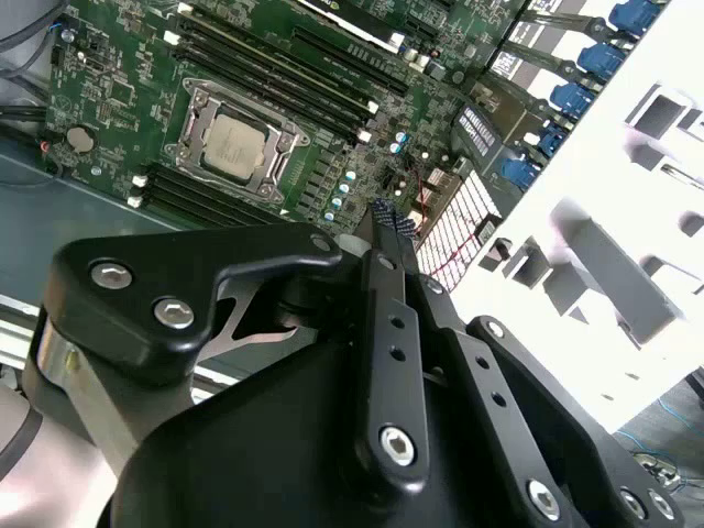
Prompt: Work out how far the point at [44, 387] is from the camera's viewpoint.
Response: approximately 80 millimeters

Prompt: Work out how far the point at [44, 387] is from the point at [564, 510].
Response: approximately 91 millimeters

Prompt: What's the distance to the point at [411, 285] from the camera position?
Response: approximately 123 millimeters

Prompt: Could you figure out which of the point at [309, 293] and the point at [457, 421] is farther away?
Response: the point at [309, 293]

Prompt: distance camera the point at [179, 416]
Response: approximately 62 millimeters

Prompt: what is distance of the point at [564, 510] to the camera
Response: approximately 63 millimeters

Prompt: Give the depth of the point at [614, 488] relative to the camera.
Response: approximately 75 millimeters

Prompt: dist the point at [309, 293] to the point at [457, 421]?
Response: approximately 47 millimeters

